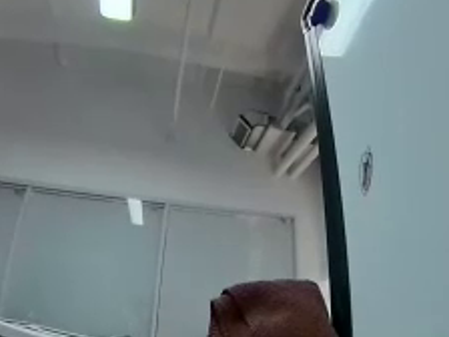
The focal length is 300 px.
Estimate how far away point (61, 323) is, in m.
2.014
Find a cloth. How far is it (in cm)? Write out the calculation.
Pixel: (281, 311)
Edges: (211, 304), (330, 319)
Span in pixels = sqrt((330 - 211)^2 + (319 - 304)^2) = 120 px
True span: about 7.5 cm
Distance = focal length * true span / span in pixels = 300 * 7.5 / 120 = 18.8 cm
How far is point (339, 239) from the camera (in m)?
0.193
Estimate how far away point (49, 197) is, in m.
2.331
